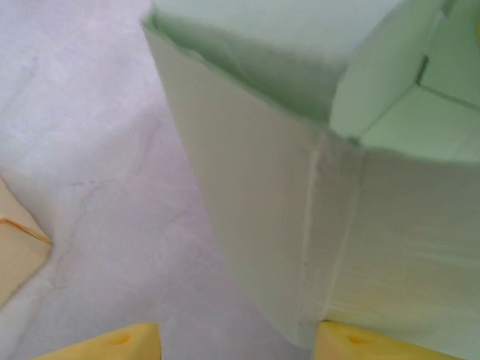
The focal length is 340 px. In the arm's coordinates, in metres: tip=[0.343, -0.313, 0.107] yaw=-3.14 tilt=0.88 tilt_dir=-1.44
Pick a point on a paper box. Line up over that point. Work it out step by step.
Paper box: pixel (3, 245)
Where the gripper would land: (262, 350)
Error right in the image: about -0.137 m
Error up in the image: about 0.053 m
Image right, in the arm's axes = (cos(yaw), sin(yaw)) = (cos(-3.14), sin(-3.14)) = (-1.000, -0.002)
Image up, in the arm's axes = (-sin(yaw), cos(yaw)) = (0.002, -1.000)
Move = error right * image right + error up * image up = -0.137 * (-1.000, -0.002) + 0.053 * (0.002, -1.000) = (0.137, -0.053) m
New position = tip + move = (0.343, -0.313) + (0.137, -0.053) = (0.480, -0.366) m
Distance to move = sqrt(0.137^2 + (-0.053)^2) = 0.147 m
Lined up to begin with (within 0.02 m)? 0.147 >= 0.02, so no
